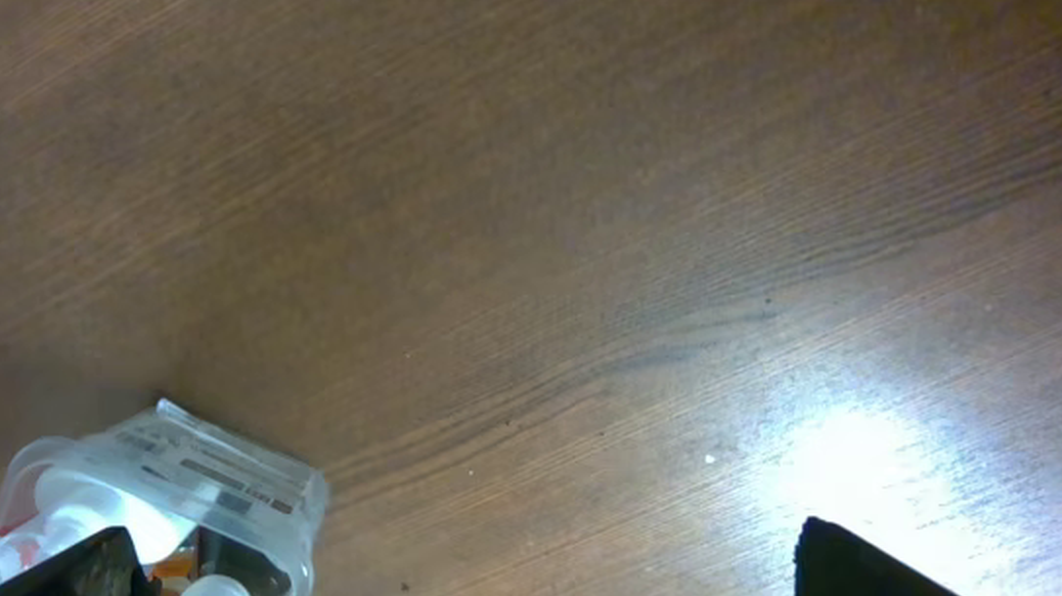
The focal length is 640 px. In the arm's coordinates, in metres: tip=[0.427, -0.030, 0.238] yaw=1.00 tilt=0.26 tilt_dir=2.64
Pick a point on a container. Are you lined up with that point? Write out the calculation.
Container: pixel (218, 481)
Spot straight below the gripper: (455, 318)
Gap right in the picture ~ -0.116 m
Gap up in the picture ~ -0.075 m
Picture right, in the arm's axes = (cos(yaw), sin(yaw)) = (cos(1.00), sin(1.00)) = (0.540, 0.841)
Picture up, in the arm's axes = (-sin(yaw), cos(yaw)) = (-0.841, 0.540)
Move = gap right * picture right + gap up * picture up = -0.116 * (0.540, 0.841) + (-0.075) * (-0.841, 0.540) = (0.000, -0.138) m
New position = tip + move = (0.427, -0.030) + (0.000, -0.138) = (0.427, -0.168) m
Length of the move = sqrt(0.000**2 + (-0.138)**2) = 0.138 m
Lined up (within 0.02 m)? 0.138 >= 0.02, so no
